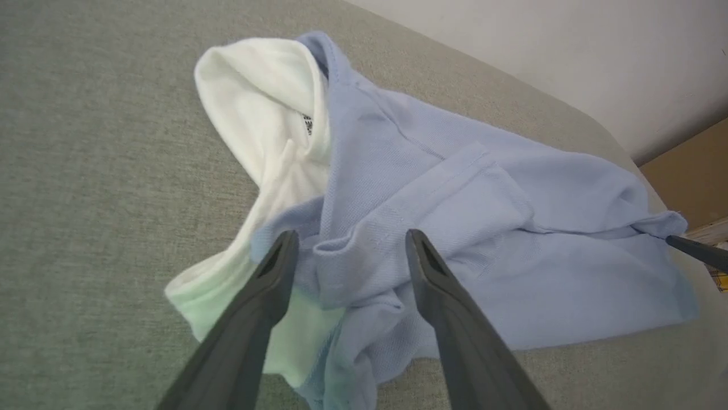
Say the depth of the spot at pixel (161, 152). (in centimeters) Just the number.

13.7

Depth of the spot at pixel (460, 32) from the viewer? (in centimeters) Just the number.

55.0

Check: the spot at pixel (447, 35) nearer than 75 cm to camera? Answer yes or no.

Yes

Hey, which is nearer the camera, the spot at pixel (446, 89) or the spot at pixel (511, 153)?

spot at pixel (511, 153)

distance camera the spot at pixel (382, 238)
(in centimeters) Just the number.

13.4

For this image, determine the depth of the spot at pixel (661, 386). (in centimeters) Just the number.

22.9

